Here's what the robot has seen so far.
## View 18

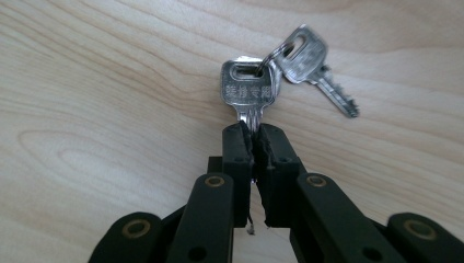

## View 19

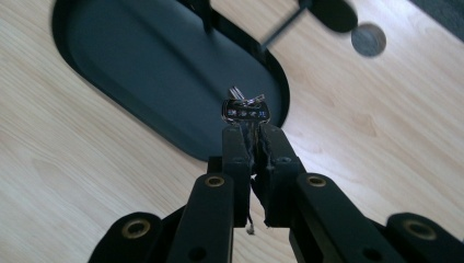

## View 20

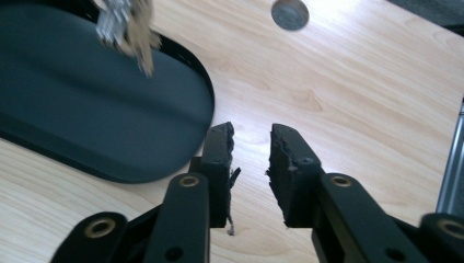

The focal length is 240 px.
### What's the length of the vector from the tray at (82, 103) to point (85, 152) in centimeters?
5.3 cm

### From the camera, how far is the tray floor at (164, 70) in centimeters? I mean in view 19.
29.3 cm

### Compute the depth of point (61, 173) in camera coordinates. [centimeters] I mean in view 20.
23.8 cm

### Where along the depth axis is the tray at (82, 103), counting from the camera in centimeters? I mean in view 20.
25.1 cm

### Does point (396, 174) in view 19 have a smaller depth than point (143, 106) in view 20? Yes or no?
no

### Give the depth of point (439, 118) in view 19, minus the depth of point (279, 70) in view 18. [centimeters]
20.4 cm

